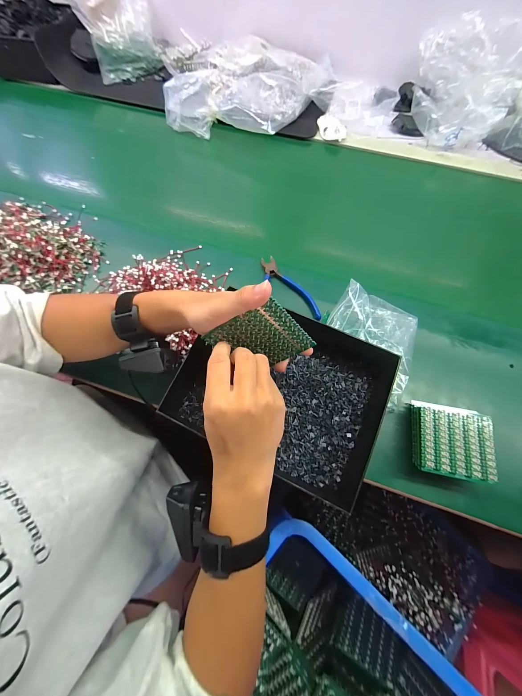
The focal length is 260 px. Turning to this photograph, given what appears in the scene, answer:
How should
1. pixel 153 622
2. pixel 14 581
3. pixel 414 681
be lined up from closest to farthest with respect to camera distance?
1. pixel 14 581
2. pixel 153 622
3. pixel 414 681

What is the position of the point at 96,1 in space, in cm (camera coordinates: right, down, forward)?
(-42.7, -89.9, 67.1)

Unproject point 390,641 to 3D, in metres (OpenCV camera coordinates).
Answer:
(0.216, 0.488, 0.431)

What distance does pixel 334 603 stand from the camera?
468mm

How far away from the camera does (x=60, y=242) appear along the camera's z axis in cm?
44.8

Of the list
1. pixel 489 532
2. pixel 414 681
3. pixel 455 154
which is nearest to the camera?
pixel 414 681

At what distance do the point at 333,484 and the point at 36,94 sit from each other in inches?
46.59

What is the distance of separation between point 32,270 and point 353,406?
1.796ft

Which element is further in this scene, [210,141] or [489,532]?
[489,532]

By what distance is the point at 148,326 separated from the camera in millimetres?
289

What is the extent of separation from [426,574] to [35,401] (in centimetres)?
77.0

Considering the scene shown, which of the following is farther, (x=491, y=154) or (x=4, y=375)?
(x=491, y=154)

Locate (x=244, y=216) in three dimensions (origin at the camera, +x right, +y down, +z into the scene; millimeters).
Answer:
(-46, -361, 712)

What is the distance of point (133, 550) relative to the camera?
30.2cm

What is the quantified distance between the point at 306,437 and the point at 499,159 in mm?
807

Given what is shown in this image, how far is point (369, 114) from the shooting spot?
639 mm

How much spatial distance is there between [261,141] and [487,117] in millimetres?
496

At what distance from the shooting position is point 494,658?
26.29 inches

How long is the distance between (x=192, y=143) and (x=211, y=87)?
113 millimetres

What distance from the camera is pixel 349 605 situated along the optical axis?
46.0cm

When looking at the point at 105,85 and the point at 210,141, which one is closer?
the point at 210,141

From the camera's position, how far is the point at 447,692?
1.378 ft

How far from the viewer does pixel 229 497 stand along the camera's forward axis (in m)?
0.223
